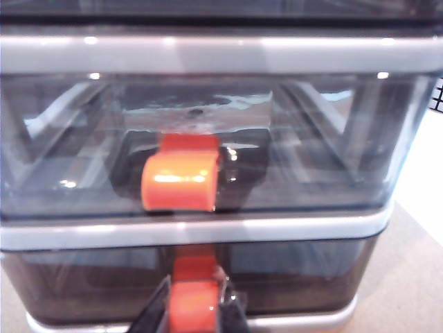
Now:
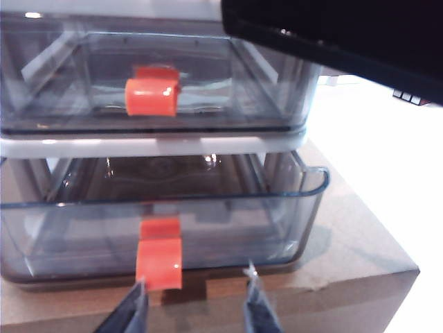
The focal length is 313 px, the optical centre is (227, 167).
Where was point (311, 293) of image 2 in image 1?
out of view
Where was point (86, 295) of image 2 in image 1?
out of view
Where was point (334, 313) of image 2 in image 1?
out of view
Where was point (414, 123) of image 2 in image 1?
out of view
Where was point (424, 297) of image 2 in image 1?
out of view
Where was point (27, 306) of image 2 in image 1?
out of view
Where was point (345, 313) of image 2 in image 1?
out of view
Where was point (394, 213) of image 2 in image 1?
out of view
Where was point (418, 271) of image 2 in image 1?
out of view
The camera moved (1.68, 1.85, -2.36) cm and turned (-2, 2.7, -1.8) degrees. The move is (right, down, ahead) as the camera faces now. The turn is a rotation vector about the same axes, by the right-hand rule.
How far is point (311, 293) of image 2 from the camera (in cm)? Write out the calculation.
In image 1: out of view, so can't triangulate
Depth by eye ≈ 14.1 cm
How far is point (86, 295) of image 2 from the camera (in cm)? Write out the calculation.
In image 1: out of view, so can't triangulate
Depth by eye ≈ 12.7 cm
